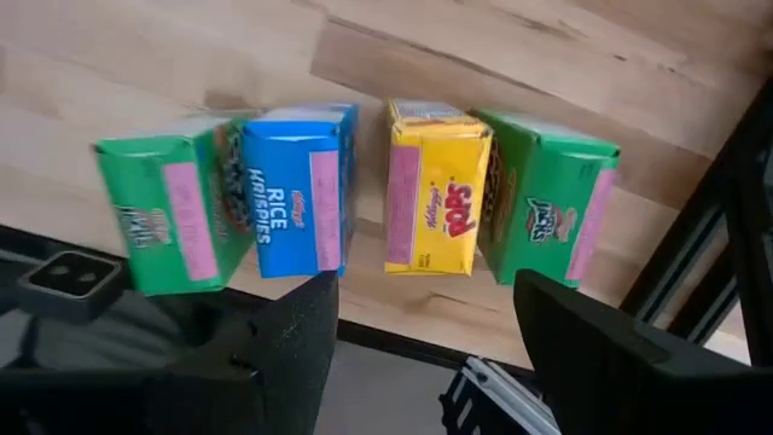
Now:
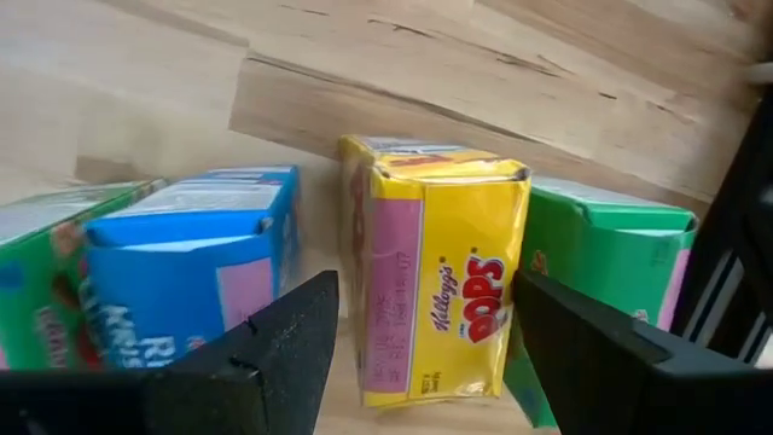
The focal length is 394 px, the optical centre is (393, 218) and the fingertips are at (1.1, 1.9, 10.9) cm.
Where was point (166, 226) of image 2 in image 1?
[283, 127]
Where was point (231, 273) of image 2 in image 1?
[316, 156]
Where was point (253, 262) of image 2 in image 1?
[328, 151]
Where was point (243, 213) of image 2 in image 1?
[325, 123]
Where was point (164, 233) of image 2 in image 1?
[282, 131]
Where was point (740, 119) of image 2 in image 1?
[754, 82]
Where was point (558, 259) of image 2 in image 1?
[520, 172]
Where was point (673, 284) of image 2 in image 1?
[595, 193]
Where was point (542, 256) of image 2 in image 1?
[514, 170]
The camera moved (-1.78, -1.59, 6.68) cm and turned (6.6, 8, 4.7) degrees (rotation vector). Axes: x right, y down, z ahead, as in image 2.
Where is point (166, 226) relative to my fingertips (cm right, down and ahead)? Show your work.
Same point in image 1: (283, 127)
Lens distortion: small
Corrected for the turn = (283, 127) rotated by (-6.6, -8, -4.7) degrees = (218, 182)
Shift in x = 218 - 166 = 52 px
Pixels from centre = 218 - 393 = -175 px
Depth = (focal length · move right - pixels from centre · move ahead) / shift = (394 · (-1.78) - (-175) · 6.68) / 52 = (-701.32 - (-1169)) / 52 = 467.68 / 52 = 9.0 cm
Right of the camera = (x - centre x) · depth / focal length = (166 - 393) · 9.0 / 394 = -5.2 cm
Down from the camera = (y - centre y) · depth / focal length = (226 - 218) · 9.0 / 394 = 0.2 cm
From the fingertips = (right, down, depth) - fingertips = (-5.2, 0.2, 9.0) - (1.1, 1.9, 10.9) = (-6.3, -1.7, -1.9) cm
Between the fingers? no
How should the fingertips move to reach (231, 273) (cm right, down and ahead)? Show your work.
Same point in image 1: (316, 156)
Lens distortion: small
Corrected for the turn = (316, 156) rotated by (-6.6, -8, -4.7) degrees = (255, 209)
Shift in y = 209 - 273 = -64 px
Pixels from centre = 209 - 218 = -9 px
Depth = (focal length · move down - pixels from centre · move ahead) / shift = (394 · (-1.59) - (-9) · 6.68) / (-64) = (-626.46 - (-60.12)) / (-64) = -566.34 / (-64) = 8.8 cm
Right of the camera = (x - centre x) · depth / focal length = (231 - 393) · 8.8 / 394 = -3.6 cm
Down from the camera = (y - centre y) · depth / focal length = (273 - 218) · 8.8 / 394 = 1.2 cm
From the fingertips = (right, down, depth) - fingertips = (-3.6, 1.2, 8.8) - (1.1, 1.9, 10.9) = (-4.7, -0.7, -2.1) cm
Between the fingers? maybe
